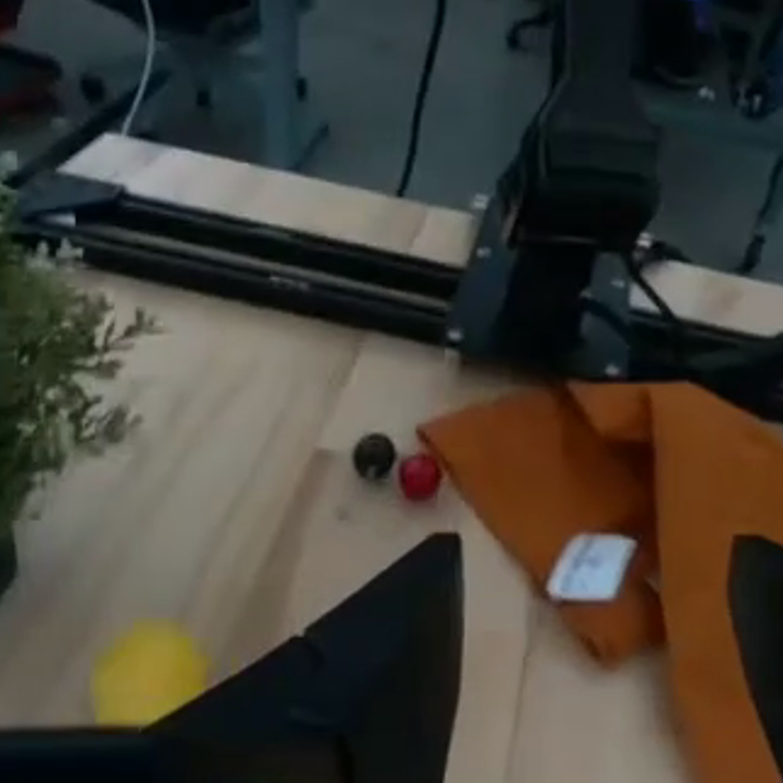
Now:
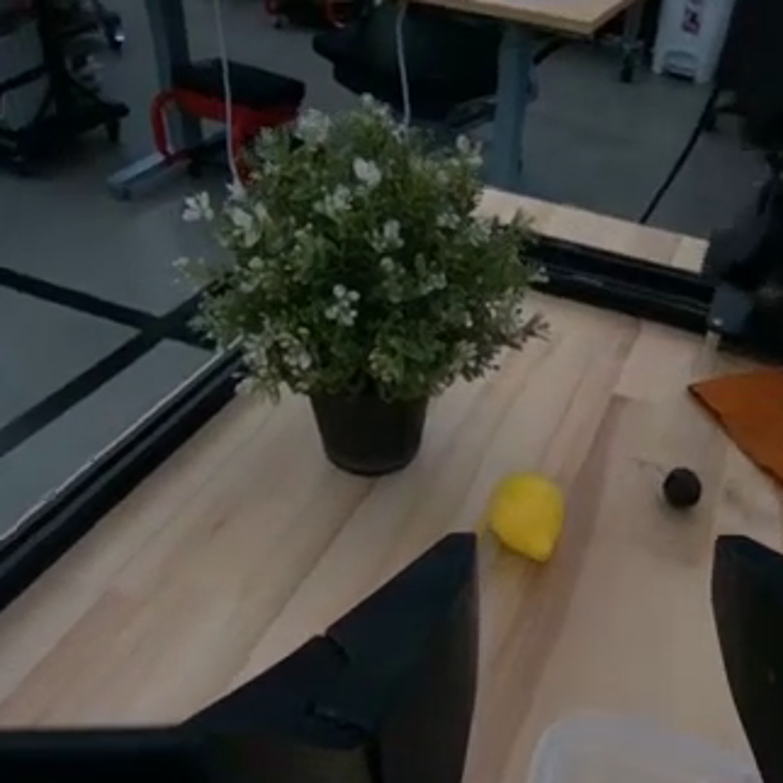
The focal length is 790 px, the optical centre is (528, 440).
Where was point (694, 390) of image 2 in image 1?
[423, 432]
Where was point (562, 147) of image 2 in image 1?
[353, 65]
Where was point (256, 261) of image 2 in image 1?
out of view
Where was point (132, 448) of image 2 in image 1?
out of view
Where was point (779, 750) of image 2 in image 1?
on the gripper
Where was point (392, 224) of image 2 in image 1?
out of view
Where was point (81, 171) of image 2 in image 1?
out of view
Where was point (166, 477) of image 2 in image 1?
out of view
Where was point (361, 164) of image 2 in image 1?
out of view
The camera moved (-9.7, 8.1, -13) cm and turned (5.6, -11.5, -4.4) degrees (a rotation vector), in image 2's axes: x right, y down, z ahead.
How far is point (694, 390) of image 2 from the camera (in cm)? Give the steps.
In image 1: (423, 432)
Lens distortion: small
With the camera's turn undone = (423, 432) rotated by (-5.6, 11.5, 4.4) degrees = (580, 507)
Disparity in y = 507 - 390 = 117 px
Pixels from centre = 507 - 440 = 67 px
Depth = (focal length · move down - pixels from centre · move ahead) / disparity = (790 · 8.1 - 67 · (-13)) / 117 = (6399 - (-871)) / 117 = 7270 / 117 = 62.1 cm
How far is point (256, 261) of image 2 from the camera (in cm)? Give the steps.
In image 1: out of view, so can't triangulate
Depth by eye ≈ 40.4 cm
